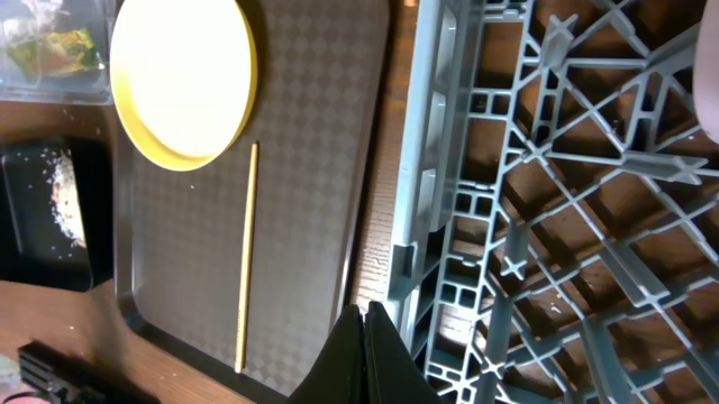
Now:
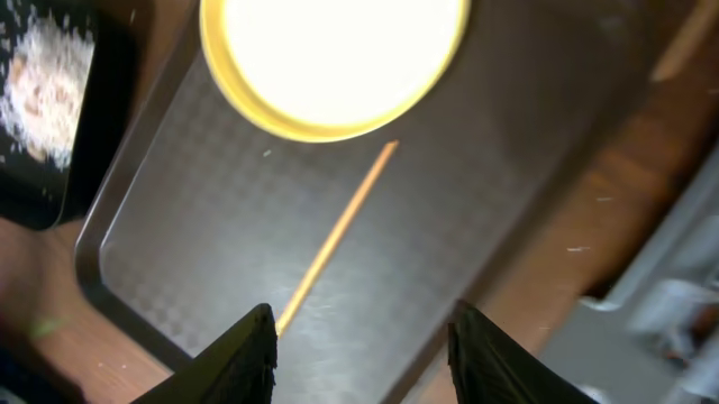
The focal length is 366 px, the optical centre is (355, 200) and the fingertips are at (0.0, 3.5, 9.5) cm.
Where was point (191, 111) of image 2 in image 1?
[145, 178]
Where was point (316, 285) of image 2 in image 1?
[252, 272]
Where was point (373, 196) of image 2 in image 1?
[260, 191]
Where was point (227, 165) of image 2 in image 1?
[175, 206]
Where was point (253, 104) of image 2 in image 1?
[171, 157]
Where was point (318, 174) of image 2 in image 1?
[226, 188]
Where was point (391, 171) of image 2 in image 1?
[262, 167]
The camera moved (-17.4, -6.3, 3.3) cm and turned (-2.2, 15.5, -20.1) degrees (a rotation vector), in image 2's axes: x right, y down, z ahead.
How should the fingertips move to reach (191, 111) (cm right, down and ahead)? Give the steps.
Same point in image 1: (145, 178)
Lens distortion: small
Without the rotation = (145, 178) rotated by (2.2, -15.5, 20.1) degrees = (15, 50)
Shift in x = 15 - 191 = -176 px
Pixels from centre = 15 - 355 = -340 px
Depth = (focal length × move right - pixels from centre × move ahead) / shift = (366 × (-17.4) - (-340) × 3.3) / (-176) = (-6368.4 - (-1122)) / (-176) = -5246.4 / (-176) = 29.8 cm
Right of the camera ≈ -13.5 cm
Down from the camera ≈ -7.3 cm
From the fingertips = (right, down, depth) - fingertips = (-13.5, -7.3, 29.8) - (0.0, 3.5, 9.5) = (-13.5, -10.8, 20.3) cm
Between the fingers? no
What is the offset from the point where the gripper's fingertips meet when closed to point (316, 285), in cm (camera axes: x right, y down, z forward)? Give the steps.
Same point in image 1: (252, 272)
Lens distortion: small
Without the rotation = (252, 272) rotated by (2.2, -15.5, 20.1) degrees = (117, 203)
Shift in x = 117 - 316 = -199 px
Pixels from centre = 117 - 355 = -238 px
Depth = (focal length × move right - pixels from centre × move ahead) / shift = (366 × (-17.4) - (-238) × 3.3) / (-199) = (-6368.4 - (-785.4)) / (-199) = -5583 / (-199) = 28.1 cm
Right of the camera = (x - centre x) × depth / focal length = (316 - 355) × 28.1 / 366 = -3.0 cm
Down from the camera = (y - centre y) × depth / focal length = (285 - 200) × 28.1 / 366 = 6.5 cm
From the fingertips = (right, down, depth) - fingertips = (-3.0, 6.5, 28.1) - (0.0, 3.5, 9.5) = (-3.0, 3.0, 18.6) cm
Between the fingers? no
